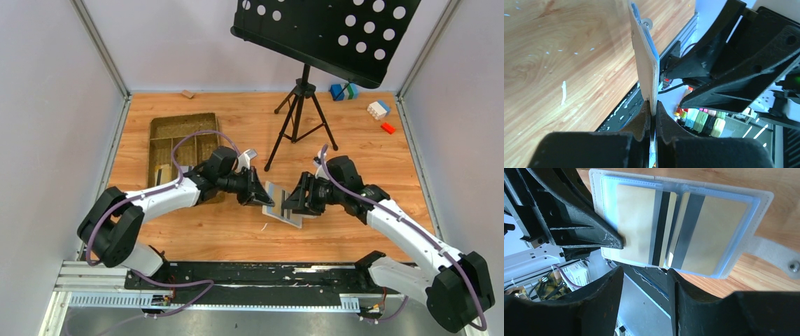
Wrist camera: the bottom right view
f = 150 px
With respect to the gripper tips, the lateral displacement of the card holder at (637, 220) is 0.8 cm to the left.
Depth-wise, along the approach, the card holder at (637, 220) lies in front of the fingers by 3.4 cm.
